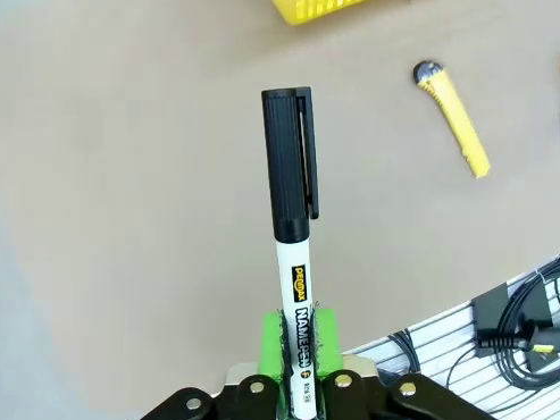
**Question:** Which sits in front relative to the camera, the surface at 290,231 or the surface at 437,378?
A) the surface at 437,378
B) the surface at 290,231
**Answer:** B) the surface at 290,231

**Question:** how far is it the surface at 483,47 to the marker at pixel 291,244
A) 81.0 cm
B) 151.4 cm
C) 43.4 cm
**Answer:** C) 43.4 cm

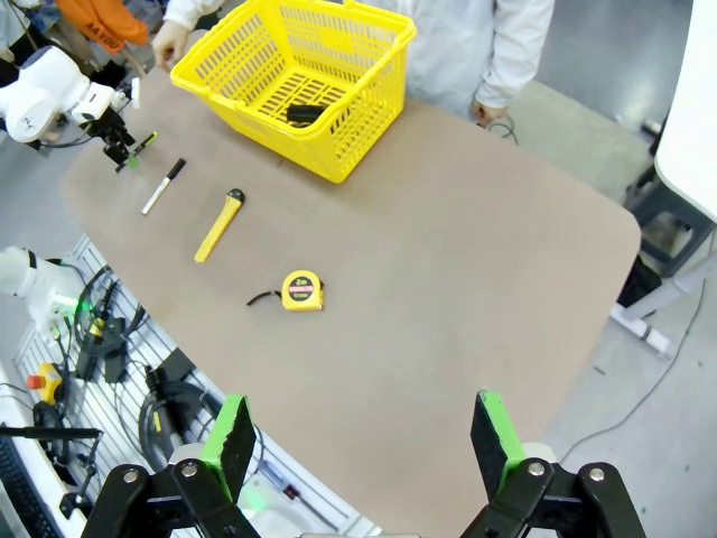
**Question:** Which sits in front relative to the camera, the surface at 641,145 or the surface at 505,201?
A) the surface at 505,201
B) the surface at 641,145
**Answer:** A) the surface at 505,201

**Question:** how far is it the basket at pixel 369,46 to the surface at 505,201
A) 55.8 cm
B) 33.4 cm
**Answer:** B) 33.4 cm

